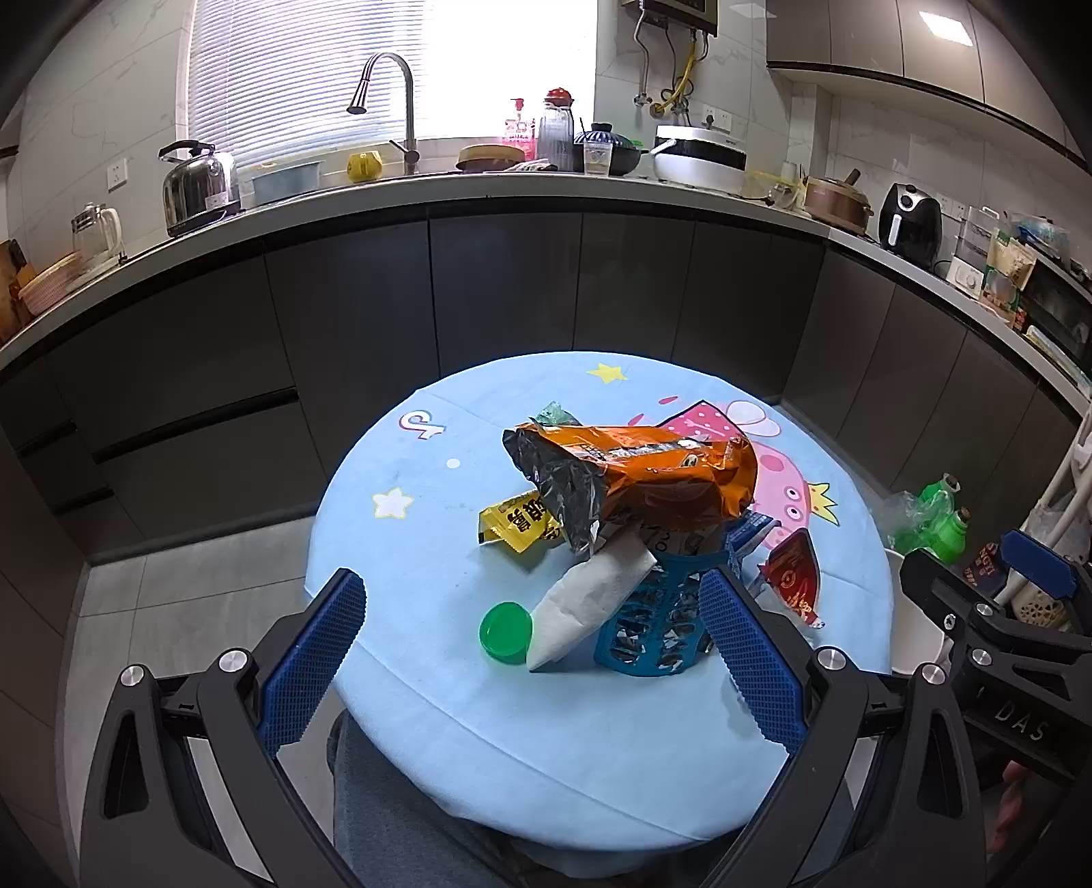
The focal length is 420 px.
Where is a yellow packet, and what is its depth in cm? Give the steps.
Pixel: (519, 523)
Edge pixels: (506, 500), (525, 551)
Size in the image = √((525 − 506)² + (551 − 500)²) = 54 px
True size ≈ 4.1 cm
Distance from the camera = focal length × true size ÷ size in the image = 420 × 4.1 ÷ 54 = 31.9 cm
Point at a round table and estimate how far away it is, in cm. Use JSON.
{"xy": [437, 684], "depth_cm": 23.7}
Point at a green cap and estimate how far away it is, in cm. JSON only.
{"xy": [507, 632], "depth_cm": 26.1}
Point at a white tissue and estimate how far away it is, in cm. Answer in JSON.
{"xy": [587, 608], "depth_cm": 22.6}
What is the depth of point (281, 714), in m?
0.061
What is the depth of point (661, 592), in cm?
22.0
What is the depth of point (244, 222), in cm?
55.4
